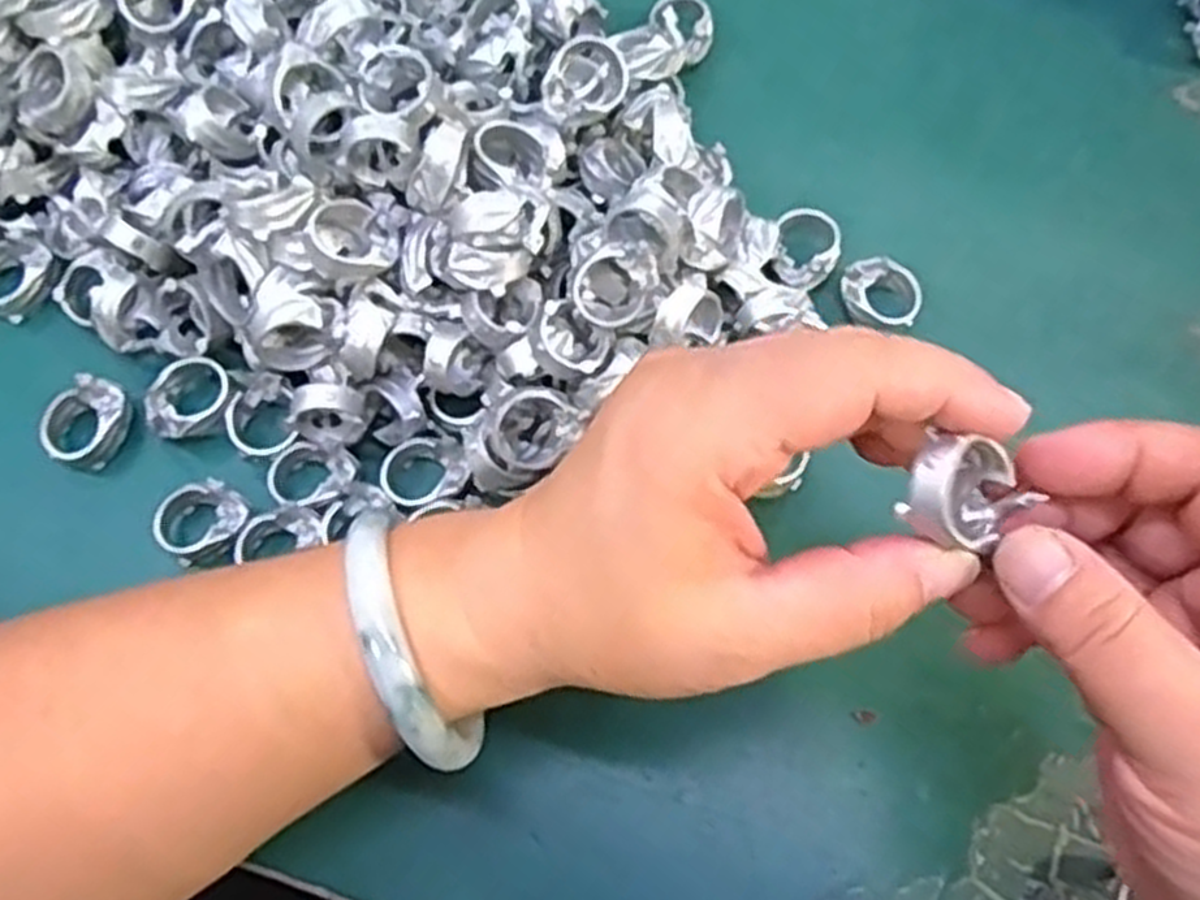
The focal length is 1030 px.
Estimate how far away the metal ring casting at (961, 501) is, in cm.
21.8
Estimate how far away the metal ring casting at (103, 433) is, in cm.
33.9
